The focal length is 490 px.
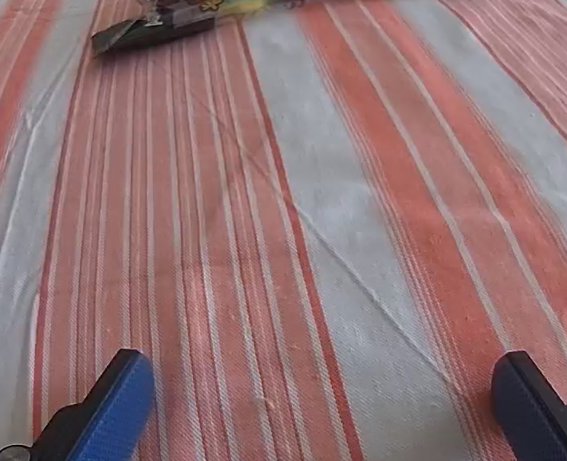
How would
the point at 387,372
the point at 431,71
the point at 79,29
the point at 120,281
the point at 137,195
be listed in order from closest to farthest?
the point at 387,372 < the point at 120,281 < the point at 137,195 < the point at 431,71 < the point at 79,29

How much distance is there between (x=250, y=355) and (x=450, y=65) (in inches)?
6.01

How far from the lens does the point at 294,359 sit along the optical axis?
0.123 meters

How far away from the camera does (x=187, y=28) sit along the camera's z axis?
0.215 meters

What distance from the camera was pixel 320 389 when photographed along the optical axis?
117 millimetres

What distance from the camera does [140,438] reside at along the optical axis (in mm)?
112

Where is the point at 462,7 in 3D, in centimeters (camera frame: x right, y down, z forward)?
(9.5, -12.0, 23.3)

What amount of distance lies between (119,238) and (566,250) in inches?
5.58

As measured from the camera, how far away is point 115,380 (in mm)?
101

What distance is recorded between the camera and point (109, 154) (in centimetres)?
17.7

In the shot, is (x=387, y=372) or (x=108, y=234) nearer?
(x=387, y=372)

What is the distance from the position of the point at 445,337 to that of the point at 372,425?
3.1 cm

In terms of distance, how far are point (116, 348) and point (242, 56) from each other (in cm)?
14.0

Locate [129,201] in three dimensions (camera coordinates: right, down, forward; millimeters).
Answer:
(-52, -10, 161)

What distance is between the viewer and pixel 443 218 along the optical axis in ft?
0.483

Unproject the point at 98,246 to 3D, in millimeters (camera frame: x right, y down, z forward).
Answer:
(-59, 5, 150)

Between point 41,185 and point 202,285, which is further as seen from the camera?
point 41,185

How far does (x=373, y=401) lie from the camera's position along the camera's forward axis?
0.114 m

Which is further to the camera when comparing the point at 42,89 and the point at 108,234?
the point at 42,89

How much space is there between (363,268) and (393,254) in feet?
0.033

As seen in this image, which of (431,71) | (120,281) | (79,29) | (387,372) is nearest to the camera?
(387,372)

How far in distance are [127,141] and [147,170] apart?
2.0 centimetres

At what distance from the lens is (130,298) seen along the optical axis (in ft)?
0.451
